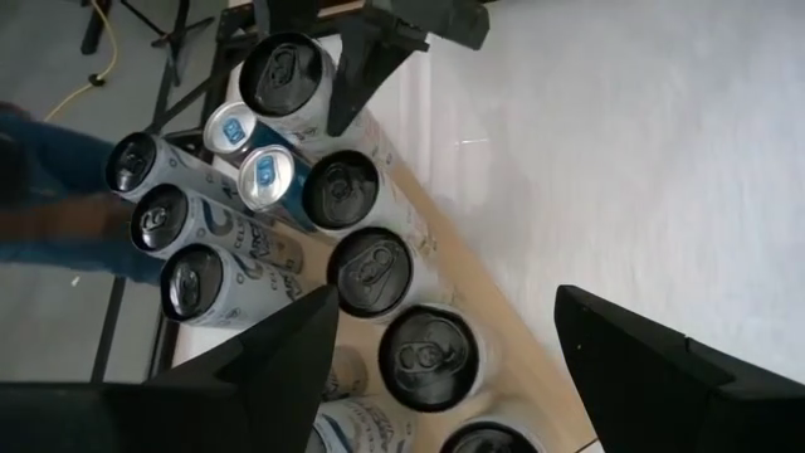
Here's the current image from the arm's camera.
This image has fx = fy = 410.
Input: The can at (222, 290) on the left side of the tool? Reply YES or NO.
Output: YES
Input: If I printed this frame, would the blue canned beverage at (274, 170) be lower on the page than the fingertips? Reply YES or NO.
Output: NO.
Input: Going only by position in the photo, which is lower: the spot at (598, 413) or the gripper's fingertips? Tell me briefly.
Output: The spot at (598, 413) is lower in the photo.
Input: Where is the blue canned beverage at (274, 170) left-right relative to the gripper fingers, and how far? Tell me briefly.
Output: Approximately 109 mm to the left.
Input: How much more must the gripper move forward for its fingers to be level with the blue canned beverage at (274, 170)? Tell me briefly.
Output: Close to 206 mm.
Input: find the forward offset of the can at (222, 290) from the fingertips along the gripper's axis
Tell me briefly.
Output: Roughly 137 mm.
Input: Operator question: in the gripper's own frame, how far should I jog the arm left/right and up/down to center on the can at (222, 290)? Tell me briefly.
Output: Move 130 mm to the left and 71 mm down.
